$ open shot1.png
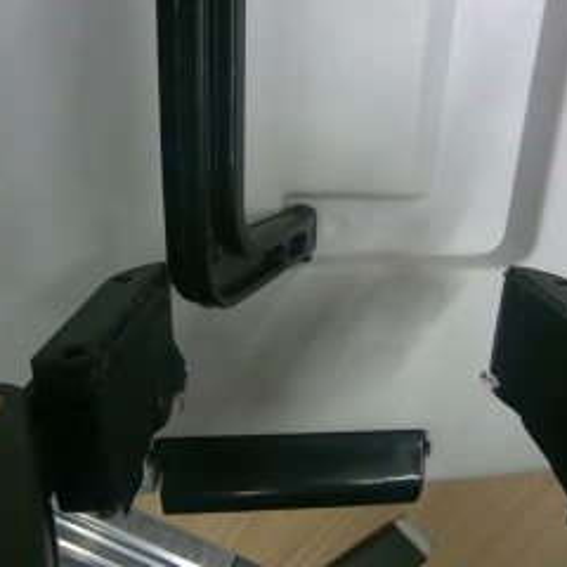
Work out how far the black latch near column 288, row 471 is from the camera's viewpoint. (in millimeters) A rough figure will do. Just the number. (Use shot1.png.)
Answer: 134
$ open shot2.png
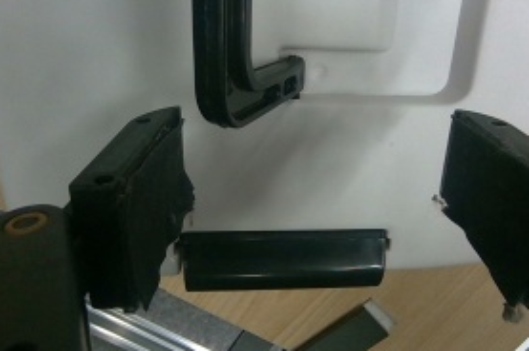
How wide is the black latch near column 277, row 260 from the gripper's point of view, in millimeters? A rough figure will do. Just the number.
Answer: 20
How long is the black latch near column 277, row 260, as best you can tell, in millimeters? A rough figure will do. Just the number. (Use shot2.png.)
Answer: 70
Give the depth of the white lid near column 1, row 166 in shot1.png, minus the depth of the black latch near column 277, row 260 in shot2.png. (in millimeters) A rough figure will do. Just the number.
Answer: -33
